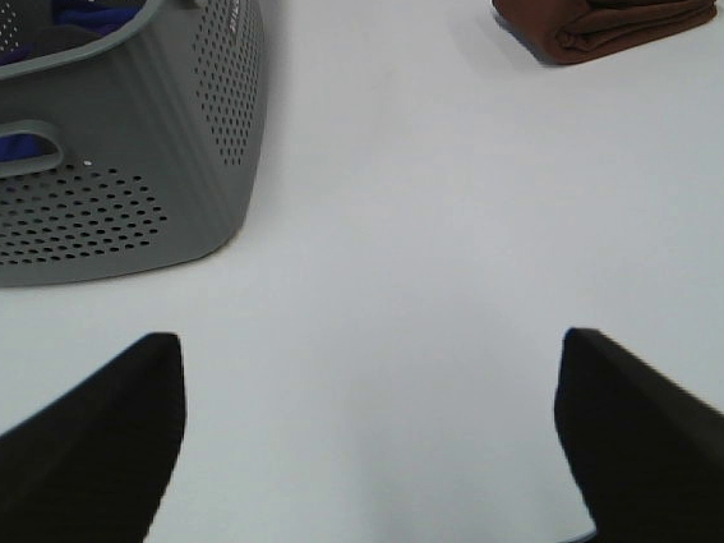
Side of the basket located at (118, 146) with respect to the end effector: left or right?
Left.
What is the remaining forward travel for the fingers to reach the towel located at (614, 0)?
37.1cm.
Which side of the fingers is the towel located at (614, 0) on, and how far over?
Right: 18.0cm.
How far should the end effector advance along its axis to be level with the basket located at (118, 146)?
20.0cm.
